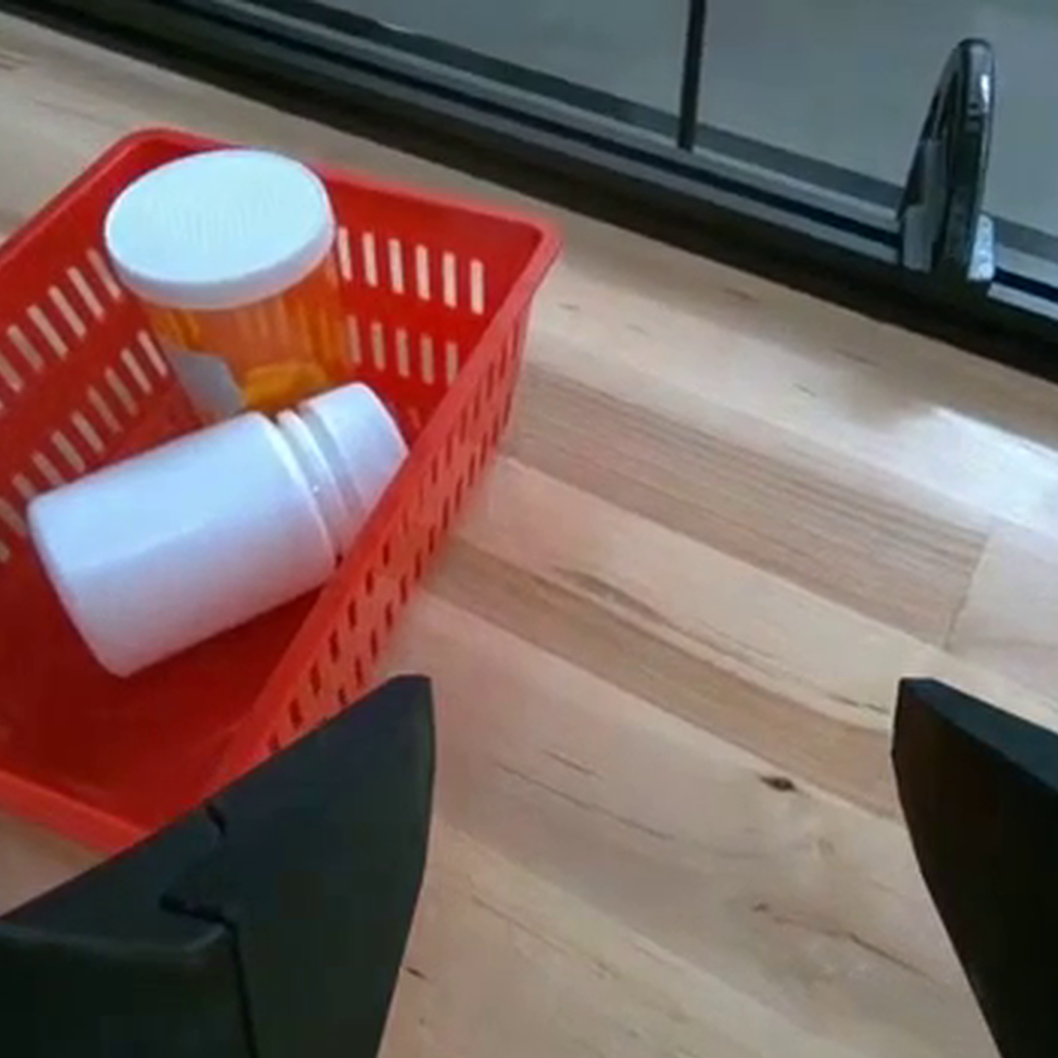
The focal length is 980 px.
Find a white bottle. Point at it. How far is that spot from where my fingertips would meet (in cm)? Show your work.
Where the fingertips would meet: pixel (683, 709), depth ≈ 10.9 cm
White bottle: pixel (201, 530), depth ≈ 19.0 cm
Forward = object depth − fingertip depth = 19.0 − 10.9 = 8.1 cm
Right of the fingertips ≈ -8.6 cm
Down from the fingertips ≈ -2.1 cm
Distance = √(forward² + right² + down²) = √(8.1² + (-8.6)² + (-2.1)²) = 12.0 cm
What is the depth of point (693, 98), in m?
1.10
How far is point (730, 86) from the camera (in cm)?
191.2
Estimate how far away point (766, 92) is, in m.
1.90
